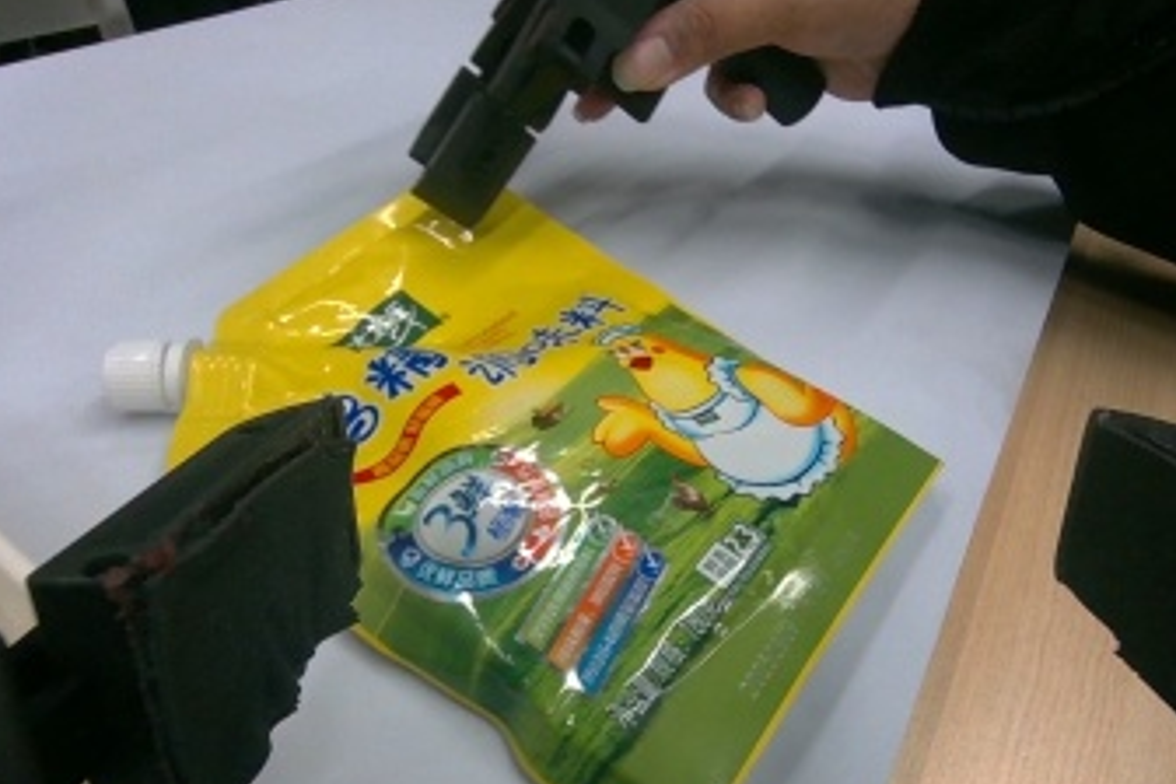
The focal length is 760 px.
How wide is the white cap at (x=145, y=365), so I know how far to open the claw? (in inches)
0.9

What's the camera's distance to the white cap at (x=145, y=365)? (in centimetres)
20.4

